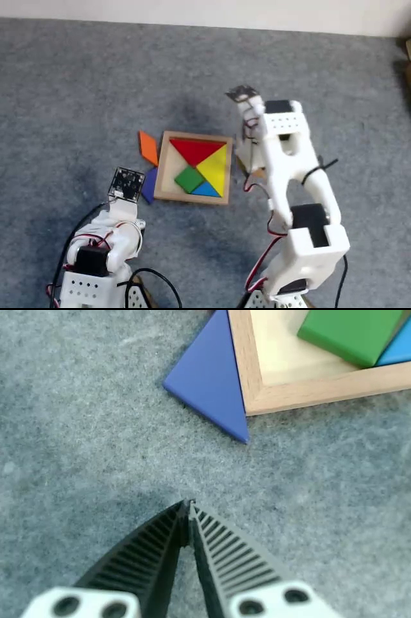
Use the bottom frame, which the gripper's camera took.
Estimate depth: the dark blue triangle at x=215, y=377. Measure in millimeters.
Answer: Approx. 128mm
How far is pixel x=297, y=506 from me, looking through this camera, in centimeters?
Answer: Approx. 12.8cm
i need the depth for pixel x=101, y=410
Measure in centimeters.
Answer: Approx. 14.0cm
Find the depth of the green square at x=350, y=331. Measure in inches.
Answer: Approx. 4.9in
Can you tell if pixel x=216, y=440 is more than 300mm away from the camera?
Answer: Nope
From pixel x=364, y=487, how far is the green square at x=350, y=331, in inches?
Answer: Approx. 2.6in
